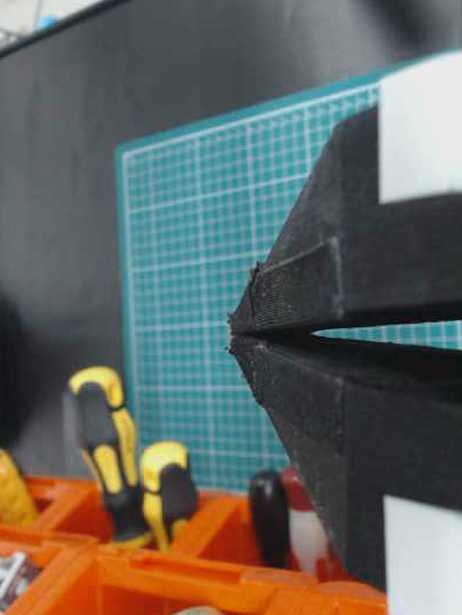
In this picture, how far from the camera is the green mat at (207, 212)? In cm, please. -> Approximately 58 cm.
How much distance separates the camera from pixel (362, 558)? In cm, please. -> Approximately 8 cm.
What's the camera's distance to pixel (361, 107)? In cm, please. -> Approximately 50 cm.
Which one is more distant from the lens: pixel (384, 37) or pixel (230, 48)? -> Pixel (230, 48).
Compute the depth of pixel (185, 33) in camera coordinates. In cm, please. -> Approximately 59 cm.
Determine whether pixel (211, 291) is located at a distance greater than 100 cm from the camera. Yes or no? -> No.
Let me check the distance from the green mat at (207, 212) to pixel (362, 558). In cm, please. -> Approximately 51 cm.
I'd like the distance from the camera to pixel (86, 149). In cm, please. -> Approximately 66 cm.
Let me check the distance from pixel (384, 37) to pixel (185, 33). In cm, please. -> Approximately 18 cm.
